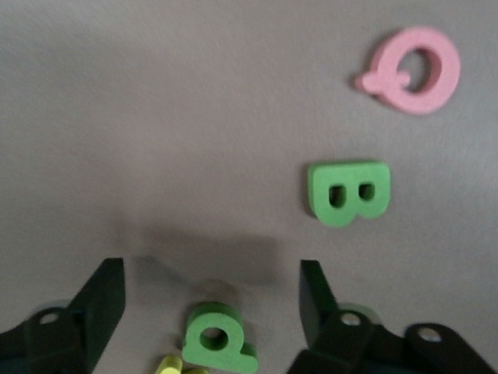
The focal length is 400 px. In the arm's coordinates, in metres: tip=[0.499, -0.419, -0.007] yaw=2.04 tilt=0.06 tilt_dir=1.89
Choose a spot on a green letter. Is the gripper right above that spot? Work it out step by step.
Green letter: pixel (217, 340)
Spot straight below the gripper: (211, 285)
Error right in the image ≈ 0.003 m
Error up in the image ≈ -0.024 m
Image right, in the arm's axes = (cos(yaw), sin(yaw)) = (cos(2.04), sin(2.04)) = (-0.452, 0.892)
Image up, in the arm's axes = (-sin(yaw), cos(yaw)) = (-0.892, -0.452)
Move = error right · image right + error up · image up = 0.003 · (-0.452, 0.892) + (-0.024) · (-0.892, -0.452) = (0.020, 0.014) m
New position = tip + move = (0.499, -0.419) + (0.020, 0.014) = (0.519, -0.405) m
Distance to move = √(0.020² + 0.014²) = 0.024 m
Lined up (within 0.02 m)? 0.024 ≥ 0.02, so no
